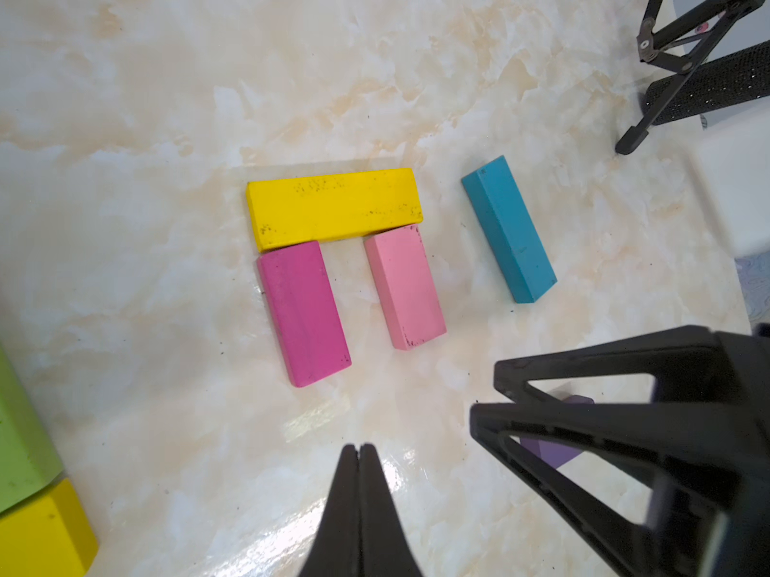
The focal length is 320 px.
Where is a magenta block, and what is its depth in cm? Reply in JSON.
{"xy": [303, 313], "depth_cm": 14.9}
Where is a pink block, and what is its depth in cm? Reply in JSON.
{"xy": [403, 285], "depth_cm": 17.2}
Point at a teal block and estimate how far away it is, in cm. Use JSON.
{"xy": [508, 228], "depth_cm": 20.6}
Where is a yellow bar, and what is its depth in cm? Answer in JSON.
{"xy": [333, 208], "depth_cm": 15.9}
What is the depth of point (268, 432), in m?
0.152
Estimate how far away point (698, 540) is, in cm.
7.9
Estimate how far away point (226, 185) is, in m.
0.155
